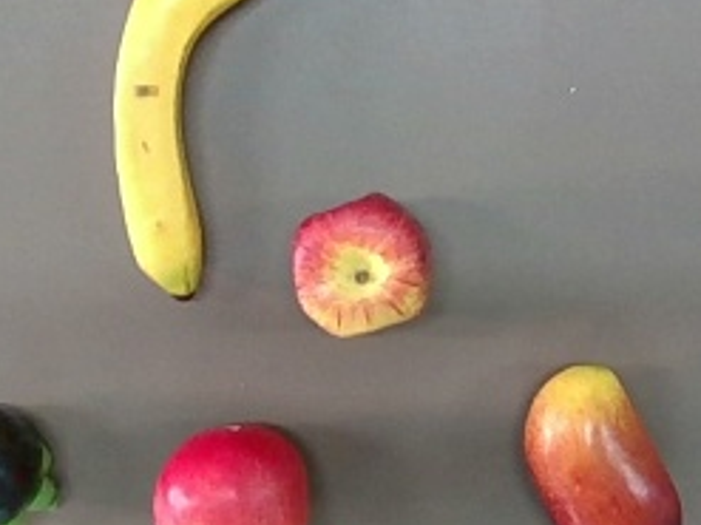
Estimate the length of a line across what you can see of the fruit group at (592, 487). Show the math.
True span: about 5.9 cm
Endpoints: (549, 508), (659, 457)
Span in pixels = sqrt((659 - 549)^2 + (508 - 457)^2) = 121 px
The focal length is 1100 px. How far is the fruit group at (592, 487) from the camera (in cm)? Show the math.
Depth = focal length * true span / span in pixels = 1100 * 5.9 / 121 = 53.6 cm
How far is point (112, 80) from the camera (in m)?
0.557
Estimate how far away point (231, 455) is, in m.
0.533
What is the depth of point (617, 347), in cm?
57.0
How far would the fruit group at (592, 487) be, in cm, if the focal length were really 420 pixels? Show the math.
Depth = focal length * true span / span in pixels = 420 * 5.9 / 121 = 20.5 cm
